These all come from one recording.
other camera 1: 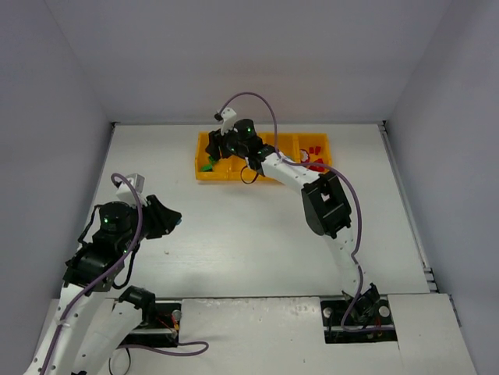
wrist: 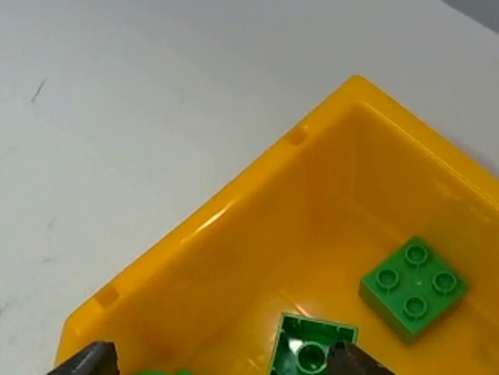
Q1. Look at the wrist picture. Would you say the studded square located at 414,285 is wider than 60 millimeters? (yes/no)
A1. no

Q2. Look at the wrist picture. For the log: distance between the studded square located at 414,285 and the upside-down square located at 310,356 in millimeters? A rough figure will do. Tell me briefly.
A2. Approximately 52 millimeters.

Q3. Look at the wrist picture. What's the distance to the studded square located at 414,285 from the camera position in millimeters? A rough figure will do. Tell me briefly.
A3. The camera is 254 millimeters from the studded square located at 414,285.

